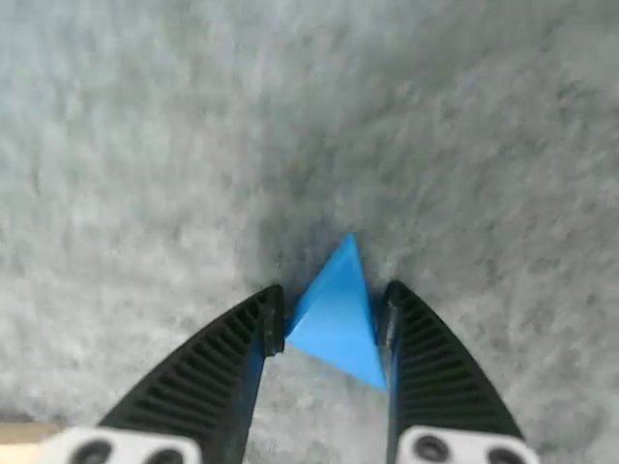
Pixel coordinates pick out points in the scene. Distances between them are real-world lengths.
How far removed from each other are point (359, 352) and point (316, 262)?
0.97 inches

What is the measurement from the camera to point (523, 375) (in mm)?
122

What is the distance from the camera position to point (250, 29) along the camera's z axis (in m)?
0.088

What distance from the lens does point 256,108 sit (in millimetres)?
94

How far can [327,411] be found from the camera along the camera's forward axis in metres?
0.131

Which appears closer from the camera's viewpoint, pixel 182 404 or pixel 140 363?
pixel 182 404

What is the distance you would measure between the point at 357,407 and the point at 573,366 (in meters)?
0.061

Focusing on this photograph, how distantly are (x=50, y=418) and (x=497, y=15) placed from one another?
0.530ft

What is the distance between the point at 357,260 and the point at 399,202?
1.7 centimetres

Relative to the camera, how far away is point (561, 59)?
3.47 inches

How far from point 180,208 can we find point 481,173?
0.230ft

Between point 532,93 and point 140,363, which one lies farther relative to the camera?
point 140,363

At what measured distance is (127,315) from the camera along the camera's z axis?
117 mm

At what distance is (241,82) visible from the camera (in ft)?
0.302

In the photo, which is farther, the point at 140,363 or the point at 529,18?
the point at 140,363

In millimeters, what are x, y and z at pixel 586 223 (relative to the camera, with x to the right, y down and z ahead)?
(63, -2, 103)

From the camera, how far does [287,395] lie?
128 millimetres

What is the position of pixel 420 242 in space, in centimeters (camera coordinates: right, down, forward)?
(2.5, 0.2, 10.6)

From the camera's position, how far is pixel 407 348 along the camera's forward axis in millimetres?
96

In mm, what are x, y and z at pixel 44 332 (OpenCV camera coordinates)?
(-76, 27, 120)
